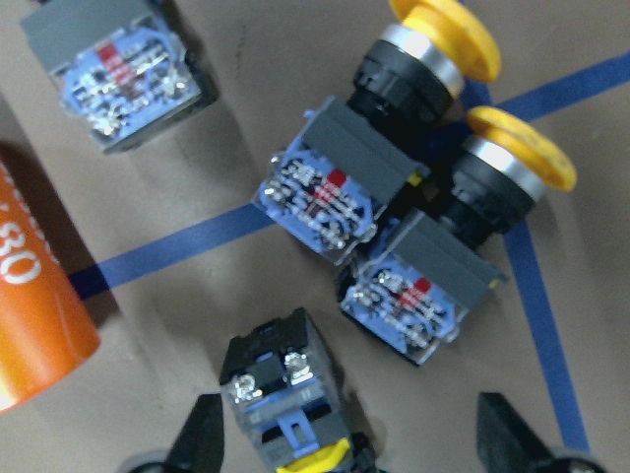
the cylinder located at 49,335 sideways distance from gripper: Left 3 in.
